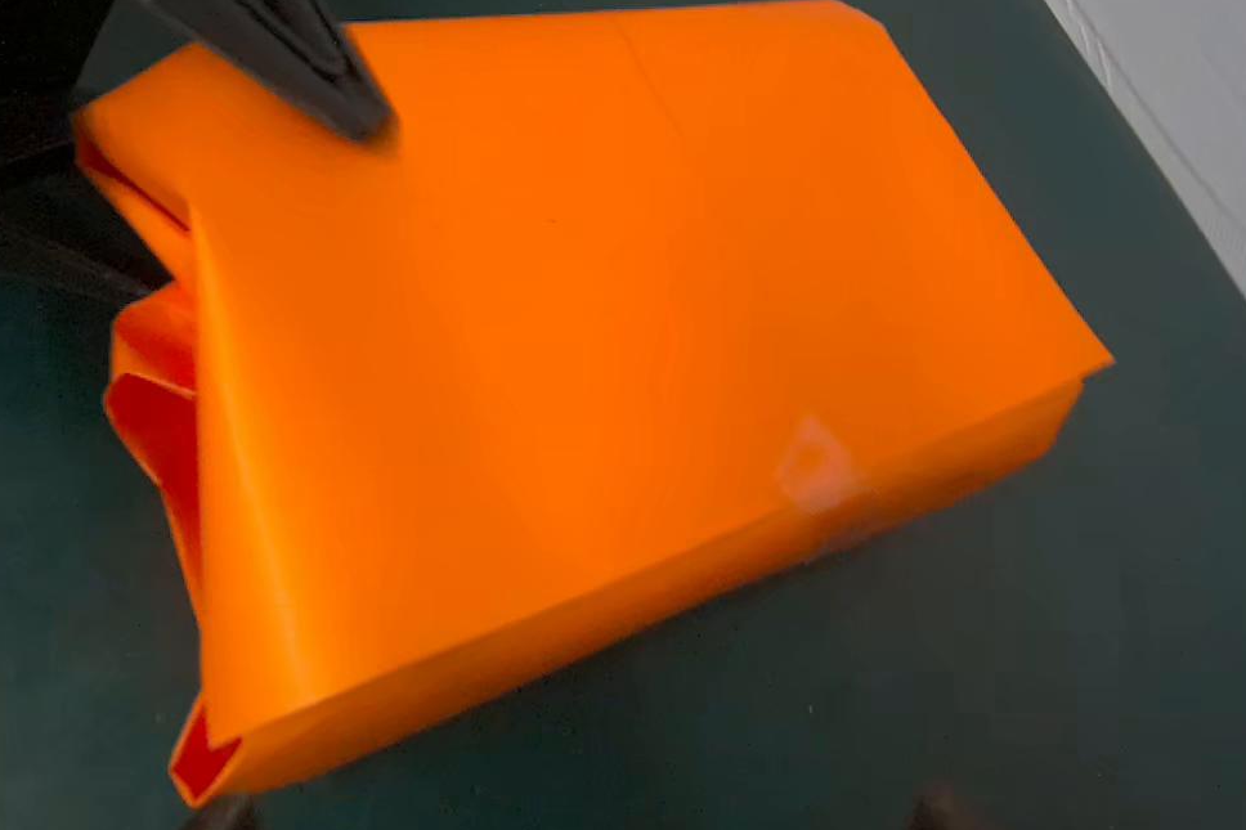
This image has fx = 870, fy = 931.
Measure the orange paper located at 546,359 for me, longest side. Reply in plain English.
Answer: That's around 8.7 in.
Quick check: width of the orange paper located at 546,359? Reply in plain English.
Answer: 5.4 in
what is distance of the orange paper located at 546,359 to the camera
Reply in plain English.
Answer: About 7.0 in from the camera.
